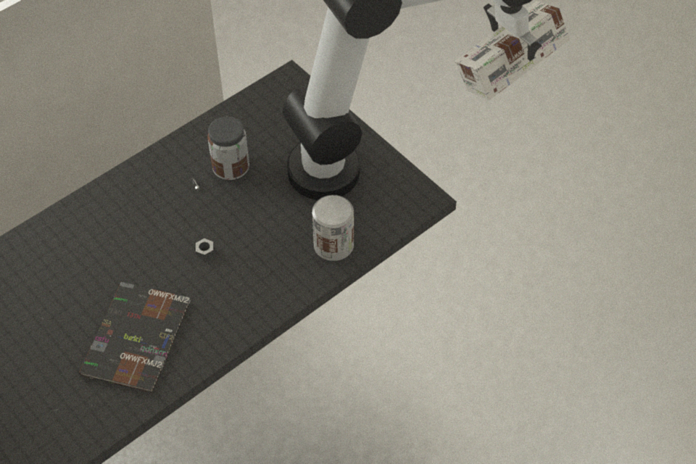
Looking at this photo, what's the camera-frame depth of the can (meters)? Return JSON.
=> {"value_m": 2.07}
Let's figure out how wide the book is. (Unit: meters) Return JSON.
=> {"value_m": 0.13}
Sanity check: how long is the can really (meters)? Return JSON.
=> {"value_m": 0.12}
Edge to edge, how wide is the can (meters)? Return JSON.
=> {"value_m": 0.07}
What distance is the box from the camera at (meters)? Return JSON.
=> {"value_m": 2.24}
